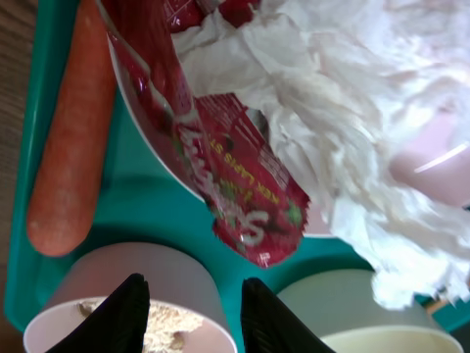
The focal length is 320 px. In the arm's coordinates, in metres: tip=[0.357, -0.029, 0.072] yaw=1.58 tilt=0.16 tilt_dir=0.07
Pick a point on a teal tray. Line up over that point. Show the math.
Teal tray: pixel (143, 195)
Spot straight below the gripper: (193, 185)
Offset right in the picture: about -0.026 m
Offset up in the picture: about -0.025 m
Picture right, in the arm's axes = (cos(yaw), sin(yaw)) = (cos(1.58), sin(1.58)) = (-0.009, 1.000)
Picture up, in the arm's axes = (-sin(yaw), cos(yaw)) = (-1.000, -0.009)
Move = offset right * picture right + offset up * picture up = -0.026 * (-0.009, 1.000) + (-0.025) * (-1.000, -0.009) = (0.025, -0.026) m
New position = tip + move = (0.357, -0.029) + (0.025, -0.026) = (0.382, -0.055) m
Length of the move = sqrt(0.025^2 + (-0.026)^2) = 0.036 m
Lined up before the move (within 0.02 m)? 0.036 >= 0.02, so no
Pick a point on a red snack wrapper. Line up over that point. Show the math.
Red snack wrapper: pixel (250, 191)
Spot straight below the gripper: (193, 185)
Offset right in the picture: about 0.020 m
Offset up in the picture: about 0.015 m
Picture right, in the arm's axes = (cos(yaw), sin(yaw)) = (cos(1.58), sin(1.58)) = (-0.009, 1.000)
Picture up, in the arm's axes = (-sin(yaw), cos(yaw)) = (-1.000, -0.009)
Move = offset right * picture right + offset up * picture up = 0.020 * (-0.009, 1.000) + 0.015 * (-1.000, -0.009) = (-0.015, 0.020) m
New position = tip + move = (0.357, -0.029) + (-0.015, 0.020) = (0.342, -0.009) m
Length of the move = sqrt((-0.015)^2 + 0.020^2) = 0.025 m
Lined up before the move (within 0.02 m)? 0.025 >= 0.02, so no
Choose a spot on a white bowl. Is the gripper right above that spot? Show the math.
White bowl: pixel (182, 288)
Spot straight below the gripper: (193, 185)
Offset right in the picture: about -0.006 m
Offset up in the picture: about -0.058 m
Picture right, in the arm's axes = (cos(yaw), sin(yaw)) = (cos(1.58), sin(1.58)) = (-0.009, 1.000)
Picture up, in the arm's axes = (-sin(yaw), cos(yaw)) = (-1.000, -0.009)
Move = offset right * picture right + offset up * picture up = -0.006 * (-0.009, 1.000) + (-0.058) * (-1.000, -0.009) = (0.058, -0.005) m
New position = tip + move = (0.357, -0.029) + (0.058, -0.005) = (0.415, -0.034) m
Length of the move = sqrt(0.058^2 + (-0.005)^2) = 0.058 m
Lined up (within 0.02 m)? 0.058 >= 0.02, so no
